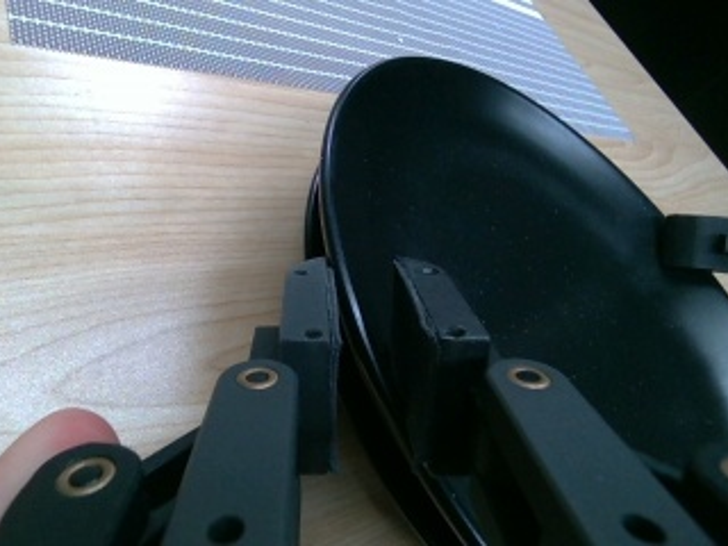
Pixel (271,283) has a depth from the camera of 0.16 metres.
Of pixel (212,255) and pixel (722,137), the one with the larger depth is pixel (722,137).
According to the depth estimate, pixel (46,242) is 0.13 metres from the camera.
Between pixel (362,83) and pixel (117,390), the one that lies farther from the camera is pixel (362,83).
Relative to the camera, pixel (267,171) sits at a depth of 0.19 metres.
